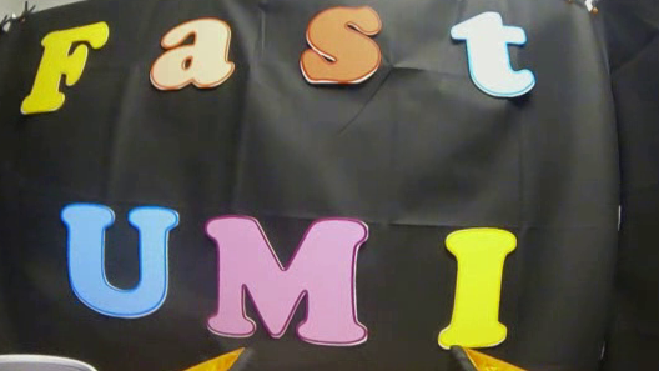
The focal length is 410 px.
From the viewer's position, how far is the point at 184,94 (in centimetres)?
96.2

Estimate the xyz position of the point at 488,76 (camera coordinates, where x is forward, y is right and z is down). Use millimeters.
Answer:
(926, 403, -313)

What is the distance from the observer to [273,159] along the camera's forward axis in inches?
35.44

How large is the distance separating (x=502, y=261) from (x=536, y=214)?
156 millimetres

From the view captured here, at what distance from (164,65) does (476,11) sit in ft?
2.89

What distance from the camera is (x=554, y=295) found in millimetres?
791

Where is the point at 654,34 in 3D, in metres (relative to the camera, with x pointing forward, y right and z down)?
(0.665, 0.788, -0.416)

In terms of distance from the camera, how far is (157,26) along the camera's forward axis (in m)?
1.02

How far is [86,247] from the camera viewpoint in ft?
2.90

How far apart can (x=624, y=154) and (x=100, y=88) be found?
56.42 inches

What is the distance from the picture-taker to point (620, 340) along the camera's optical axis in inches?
26.86

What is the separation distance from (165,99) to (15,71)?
69.0 centimetres

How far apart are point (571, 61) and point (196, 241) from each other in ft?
3.63

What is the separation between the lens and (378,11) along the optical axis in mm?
995

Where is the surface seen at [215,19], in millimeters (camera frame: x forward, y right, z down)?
(1008, -325, -528)

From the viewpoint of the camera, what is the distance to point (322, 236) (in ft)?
2.84

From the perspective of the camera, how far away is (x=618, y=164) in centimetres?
82.5

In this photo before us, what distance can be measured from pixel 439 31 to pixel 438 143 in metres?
0.37
